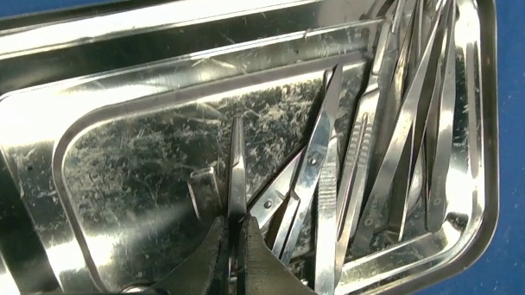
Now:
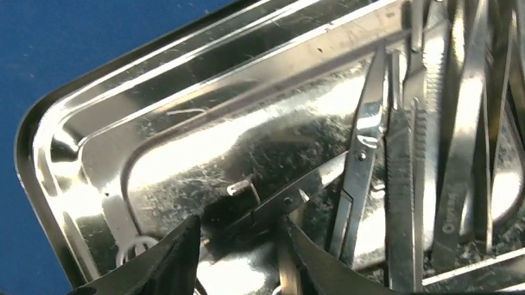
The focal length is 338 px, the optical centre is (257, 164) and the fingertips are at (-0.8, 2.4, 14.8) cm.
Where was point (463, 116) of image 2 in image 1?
[397, 135]
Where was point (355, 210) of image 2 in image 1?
[300, 209]
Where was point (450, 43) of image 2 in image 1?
[395, 71]
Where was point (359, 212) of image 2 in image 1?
[304, 211]
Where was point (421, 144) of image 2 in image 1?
[364, 153]
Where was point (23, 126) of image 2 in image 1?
out of view
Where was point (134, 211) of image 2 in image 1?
[67, 191]
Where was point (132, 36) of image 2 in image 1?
out of view
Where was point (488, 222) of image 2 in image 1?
[402, 217]
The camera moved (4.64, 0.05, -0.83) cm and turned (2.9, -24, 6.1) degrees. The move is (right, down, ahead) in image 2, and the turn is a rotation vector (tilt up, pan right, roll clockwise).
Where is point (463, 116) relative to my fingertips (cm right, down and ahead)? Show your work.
Match in image 1: (397, 135)
Lens distortion: small
Corrected for the turn = (397, 135) rotated by (-2.9, 24, -6.1) degrees = (606, 117)
Disparity in x = 606 - 463 = 143 px
Pixels from centre = 606 - 257 = 349 px
Depth = (focal length * move right - pixels from centre * move ahead) / disparity = (338 * 4.64 - 349 * (-0.83)) / 143 = (1568.32 - (-289.67)) / 143 = 1857.99 / 143 = 13.0 cm
Right of the camera = (x - centre x) * depth / focal length = (463 - 257) * 13.0 / 338 = 7.9 cm
Down from the camera = (y - centre y) * depth / focal length = (116 - 164) * 13.0 / 338 = -1.8 cm
Offset = (right, down, depth) - fingertips = (7.9, -1.8, 13.0) - (-0.8, 2.4, 14.8) = (8.7, -4.2, -1.8) cm
Would the fingertips close on that exact spot? no
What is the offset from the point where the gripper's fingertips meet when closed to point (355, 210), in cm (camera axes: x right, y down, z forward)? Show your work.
Match in image 1: (300, 209)
Lens distortion: small
Corrected for the turn = (300, 209) rotated by (-2.9, 24, -6.1) degrees = (470, 221)
Disparity in x = 470 - 355 = 115 px
Pixels from centre = 470 - 257 = 213 px
Depth = (focal length * move right - pixels from centre * move ahead) / disparity = (338 * 4.64 - 213 * (-0.83)) / 115 = (1568.32 - (-176.79)) / 115 = 1745.11 / 115 = 15.2 cm
Right of the camera = (x - centre x) * depth / focal length = (355 - 257) * 15.2 / 338 = 4.4 cm
Down from the camera = (y - centre y) * depth / focal length = (210 - 164) * 15.2 / 338 = 2.1 cm
Offset = (right, down, depth) - fingertips = (4.4, 2.1, 15.2) - (-0.8, 2.4, 14.8) = (5.2, -0.3, 0.4) cm
Would the fingertips close on that exact spot? no
